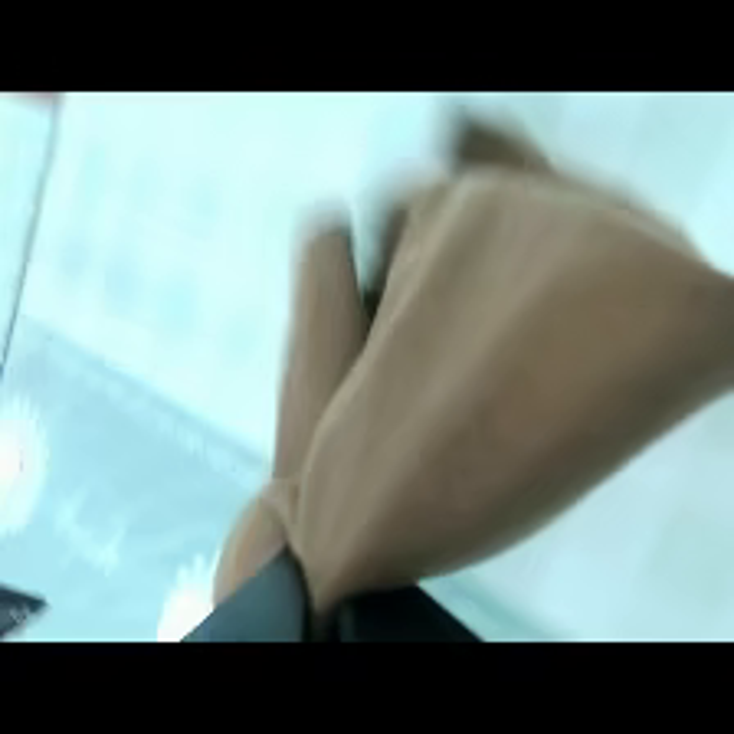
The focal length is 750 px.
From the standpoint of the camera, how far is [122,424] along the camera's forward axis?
599 millimetres

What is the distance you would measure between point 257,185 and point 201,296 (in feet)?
0.295

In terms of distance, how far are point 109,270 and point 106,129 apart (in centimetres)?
11.5

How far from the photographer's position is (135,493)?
1.916ft

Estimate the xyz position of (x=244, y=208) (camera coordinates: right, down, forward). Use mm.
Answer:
(-50, -133, 501)

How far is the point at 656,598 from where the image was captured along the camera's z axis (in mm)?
325

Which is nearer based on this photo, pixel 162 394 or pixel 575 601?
pixel 575 601

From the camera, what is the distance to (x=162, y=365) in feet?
1.855

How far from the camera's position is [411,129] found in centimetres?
40.7

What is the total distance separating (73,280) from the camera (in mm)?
652

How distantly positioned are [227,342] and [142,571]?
194mm

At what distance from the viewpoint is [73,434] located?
0.648m

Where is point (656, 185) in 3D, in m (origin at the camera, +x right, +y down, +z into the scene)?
(0.144, -0.095, 0.322)

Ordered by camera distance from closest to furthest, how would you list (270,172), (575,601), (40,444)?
(575,601) < (270,172) < (40,444)

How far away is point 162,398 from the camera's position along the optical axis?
565 millimetres

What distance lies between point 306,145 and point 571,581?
0.967 feet

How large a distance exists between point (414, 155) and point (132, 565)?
36.9 centimetres

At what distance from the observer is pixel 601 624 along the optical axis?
0.340 meters

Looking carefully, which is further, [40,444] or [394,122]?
[40,444]

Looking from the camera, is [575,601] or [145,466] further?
[145,466]

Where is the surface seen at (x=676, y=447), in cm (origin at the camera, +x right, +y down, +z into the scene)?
(15.3, 1.7, 32.2)

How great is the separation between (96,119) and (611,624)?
0.545 metres

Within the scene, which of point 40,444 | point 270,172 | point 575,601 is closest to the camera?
point 575,601
